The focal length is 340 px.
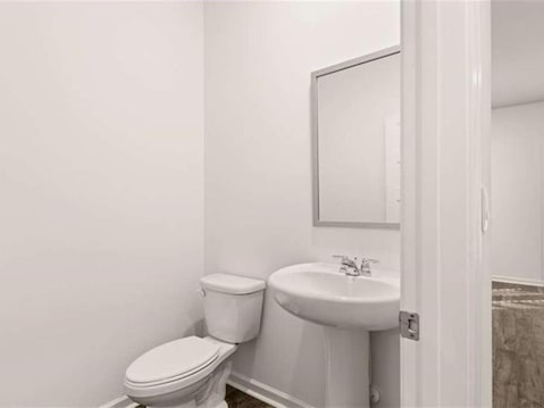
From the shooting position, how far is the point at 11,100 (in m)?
1.55

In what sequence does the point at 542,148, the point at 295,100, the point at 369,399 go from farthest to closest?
the point at 542,148 → the point at 295,100 → the point at 369,399

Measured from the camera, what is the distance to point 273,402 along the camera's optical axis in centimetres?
191

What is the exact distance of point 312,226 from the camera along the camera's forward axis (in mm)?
1762

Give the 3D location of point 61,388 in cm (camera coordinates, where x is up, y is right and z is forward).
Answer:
(-89, -101, 170)

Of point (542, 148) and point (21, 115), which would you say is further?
point (542, 148)

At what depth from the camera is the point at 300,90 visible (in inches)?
71.2

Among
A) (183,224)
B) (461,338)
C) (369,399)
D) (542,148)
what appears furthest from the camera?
(542,148)

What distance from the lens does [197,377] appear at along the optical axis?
1553 millimetres

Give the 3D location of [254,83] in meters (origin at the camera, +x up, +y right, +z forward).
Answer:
(0.71, -0.10, 2.02)

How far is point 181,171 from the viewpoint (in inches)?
86.3

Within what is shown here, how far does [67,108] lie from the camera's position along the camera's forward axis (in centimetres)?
172

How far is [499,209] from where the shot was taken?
463 cm

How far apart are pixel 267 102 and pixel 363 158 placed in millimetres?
691

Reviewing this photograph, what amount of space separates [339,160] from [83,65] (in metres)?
1.38

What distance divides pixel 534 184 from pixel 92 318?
5.17 m

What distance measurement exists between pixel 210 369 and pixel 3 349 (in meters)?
0.89

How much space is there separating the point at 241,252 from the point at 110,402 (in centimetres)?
104

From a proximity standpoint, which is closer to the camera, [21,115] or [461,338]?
[461,338]

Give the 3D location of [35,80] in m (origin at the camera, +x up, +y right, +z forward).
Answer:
(0.57, -1.08, 1.62)

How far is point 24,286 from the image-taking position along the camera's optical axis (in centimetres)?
159

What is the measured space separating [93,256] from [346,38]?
169cm

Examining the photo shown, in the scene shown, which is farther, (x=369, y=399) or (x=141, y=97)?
(x=141, y=97)
